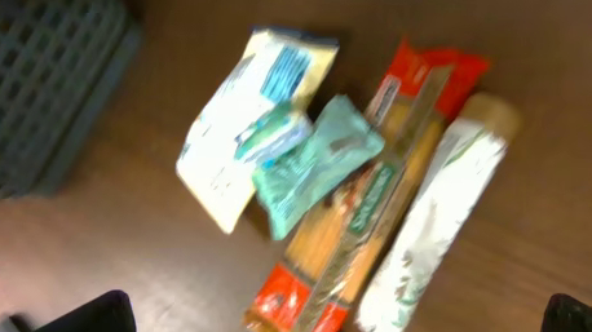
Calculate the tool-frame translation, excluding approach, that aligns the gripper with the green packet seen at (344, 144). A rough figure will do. Right 0.01 meters, down 0.06 meters.
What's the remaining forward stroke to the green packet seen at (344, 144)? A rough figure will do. Approximately 0.26 meters.
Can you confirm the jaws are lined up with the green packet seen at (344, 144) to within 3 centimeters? Nope.
